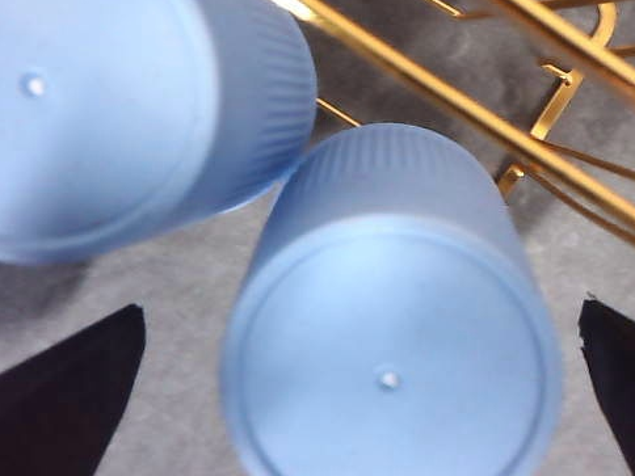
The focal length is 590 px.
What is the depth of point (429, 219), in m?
0.093
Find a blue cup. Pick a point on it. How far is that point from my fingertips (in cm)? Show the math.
Where the fingertips would meet: at (366, 322), depth: about 12.3 cm
Blue cup: at (391, 369), depth: about 9.5 cm
Forward = object depth - fingertip depth = 9.5 - 12.3 = -2.8 cm
Right of the fingertips: about 0.4 cm
Down from the fingertips: about 0.1 cm
Straight-line distance = sqrt(forward^2 + right^2 + down^2) = sqrt((-2.8)^2 + 0.4^2 + 0.1^2) = 2.8 cm
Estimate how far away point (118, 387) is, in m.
0.112
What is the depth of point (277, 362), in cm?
9.6
